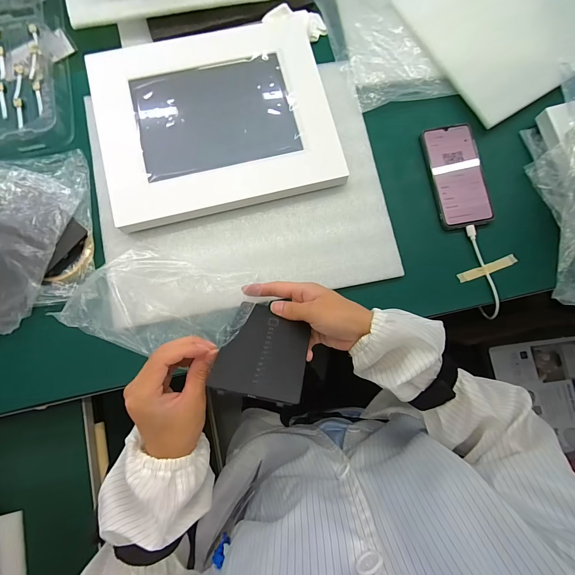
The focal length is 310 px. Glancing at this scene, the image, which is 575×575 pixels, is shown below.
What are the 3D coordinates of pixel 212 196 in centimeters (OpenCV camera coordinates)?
(-9.8, -11.8, 41.8)

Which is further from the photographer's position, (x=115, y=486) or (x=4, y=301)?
(x=4, y=301)

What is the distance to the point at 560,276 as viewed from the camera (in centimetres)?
37.2

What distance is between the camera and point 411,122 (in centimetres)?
44.5

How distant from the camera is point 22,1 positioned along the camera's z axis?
0.500 metres

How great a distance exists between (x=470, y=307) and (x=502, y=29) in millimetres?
427

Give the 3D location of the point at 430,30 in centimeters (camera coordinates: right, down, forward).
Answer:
(21.4, -38.1, 47.4)

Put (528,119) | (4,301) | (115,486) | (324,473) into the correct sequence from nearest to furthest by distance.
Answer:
1. (115,486)
2. (324,473)
3. (4,301)
4. (528,119)

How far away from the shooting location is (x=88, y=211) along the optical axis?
0.420 m

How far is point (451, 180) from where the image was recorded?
1.389 feet

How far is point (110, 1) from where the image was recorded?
448mm

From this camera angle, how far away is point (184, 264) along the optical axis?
0.404 metres

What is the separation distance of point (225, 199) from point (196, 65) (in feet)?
0.624

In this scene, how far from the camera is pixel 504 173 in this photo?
47.2cm

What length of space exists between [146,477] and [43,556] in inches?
11.17

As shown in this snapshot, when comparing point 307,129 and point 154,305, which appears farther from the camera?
point 307,129

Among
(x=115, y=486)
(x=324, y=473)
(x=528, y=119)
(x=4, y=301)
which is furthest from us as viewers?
(x=528, y=119)

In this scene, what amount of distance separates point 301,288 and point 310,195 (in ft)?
0.498

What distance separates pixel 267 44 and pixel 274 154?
0.530ft

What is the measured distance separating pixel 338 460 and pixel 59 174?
0.505 meters

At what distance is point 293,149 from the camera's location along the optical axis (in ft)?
1.372

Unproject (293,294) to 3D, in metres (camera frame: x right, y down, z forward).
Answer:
(0.007, 0.009, 0.344)
